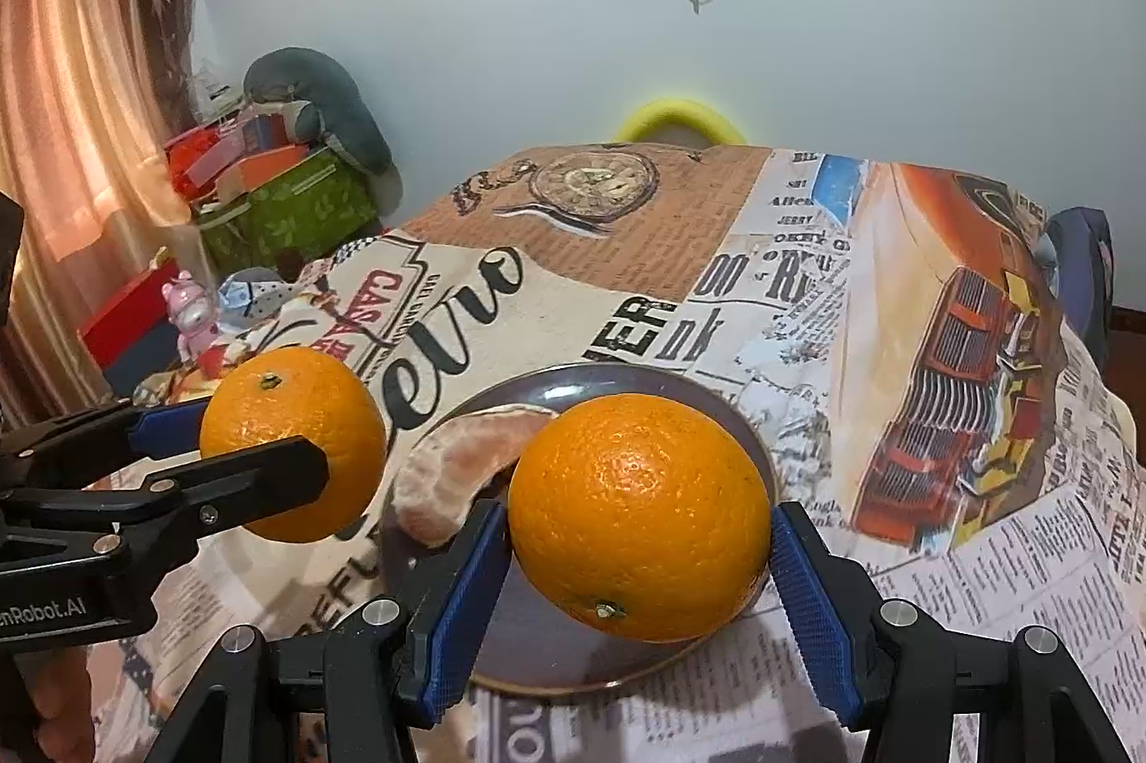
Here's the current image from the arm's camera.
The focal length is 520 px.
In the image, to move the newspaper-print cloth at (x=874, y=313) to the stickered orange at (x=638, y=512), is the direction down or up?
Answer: down
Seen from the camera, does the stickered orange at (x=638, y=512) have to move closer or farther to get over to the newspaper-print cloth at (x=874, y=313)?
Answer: farther
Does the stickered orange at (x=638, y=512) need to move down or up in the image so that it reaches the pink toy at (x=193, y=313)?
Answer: up
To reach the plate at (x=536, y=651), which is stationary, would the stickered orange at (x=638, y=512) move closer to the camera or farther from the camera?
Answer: farther
